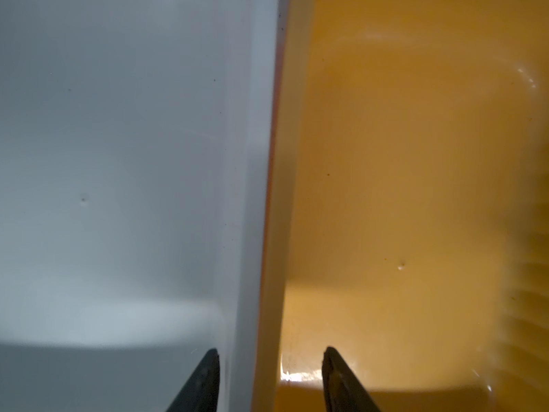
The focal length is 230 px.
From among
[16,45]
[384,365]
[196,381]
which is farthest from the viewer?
[384,365]

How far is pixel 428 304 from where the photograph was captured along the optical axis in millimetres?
129

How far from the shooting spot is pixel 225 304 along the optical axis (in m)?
0.11

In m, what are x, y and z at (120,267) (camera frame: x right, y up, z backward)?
(-0.076, -0.028, -0.112)

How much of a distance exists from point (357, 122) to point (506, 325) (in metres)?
0.14

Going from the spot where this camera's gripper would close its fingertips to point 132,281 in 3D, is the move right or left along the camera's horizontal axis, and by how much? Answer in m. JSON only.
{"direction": "left", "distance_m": 0.069}

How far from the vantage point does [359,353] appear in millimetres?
126

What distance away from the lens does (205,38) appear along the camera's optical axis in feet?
0.36

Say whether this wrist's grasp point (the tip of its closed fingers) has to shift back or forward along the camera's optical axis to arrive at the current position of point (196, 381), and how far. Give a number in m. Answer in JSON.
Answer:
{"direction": "back", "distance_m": 0.020}

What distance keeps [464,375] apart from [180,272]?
17.4cm

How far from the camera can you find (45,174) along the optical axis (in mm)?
107

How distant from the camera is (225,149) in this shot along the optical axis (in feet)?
0.37

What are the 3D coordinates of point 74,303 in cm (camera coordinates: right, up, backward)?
(-9.9, -4.5, -11.1)

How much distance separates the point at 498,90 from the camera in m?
0.12

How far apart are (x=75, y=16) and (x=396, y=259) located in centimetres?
18.7

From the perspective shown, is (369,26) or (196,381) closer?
(196,381)

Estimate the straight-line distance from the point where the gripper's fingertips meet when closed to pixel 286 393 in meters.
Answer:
0.05

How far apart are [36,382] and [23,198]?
8.7 centimetres

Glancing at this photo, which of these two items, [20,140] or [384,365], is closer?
[20,140]

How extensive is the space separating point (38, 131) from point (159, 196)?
0.06 metres

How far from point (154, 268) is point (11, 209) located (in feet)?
0.23

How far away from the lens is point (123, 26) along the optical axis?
0.11 meters

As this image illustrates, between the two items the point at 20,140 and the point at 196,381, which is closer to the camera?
the point at 196,381

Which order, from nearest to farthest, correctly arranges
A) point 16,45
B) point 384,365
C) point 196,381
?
point 196,381
point 16,45
point 384,365

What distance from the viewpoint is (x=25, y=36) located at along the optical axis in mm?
104

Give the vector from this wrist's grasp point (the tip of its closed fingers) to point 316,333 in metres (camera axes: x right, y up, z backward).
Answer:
(0.025, -0.008, -0.031)

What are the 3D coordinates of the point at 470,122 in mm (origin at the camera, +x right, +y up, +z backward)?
(103, 41, -126)
